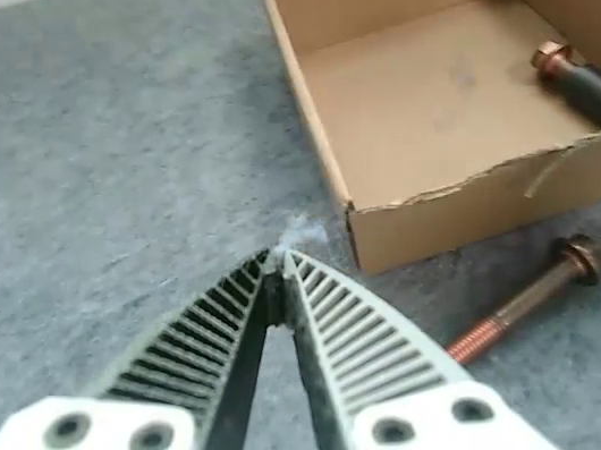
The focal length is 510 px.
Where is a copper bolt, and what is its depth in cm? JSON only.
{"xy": [575, 263], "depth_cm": 18.6}
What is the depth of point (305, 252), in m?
0.223
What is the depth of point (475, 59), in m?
0.275
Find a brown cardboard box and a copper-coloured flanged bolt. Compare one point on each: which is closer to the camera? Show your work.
Brown cardboard box: pixel (408, 39), depth ≈ 29.8 cm
Copper-coloured flanged bolt: pixel (552, 56), depth ≈ 24.4 cm
Comparison: 24.4 < 29.8
Closer to the camera: copper-coloured flanged bolt
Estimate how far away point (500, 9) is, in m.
0.297
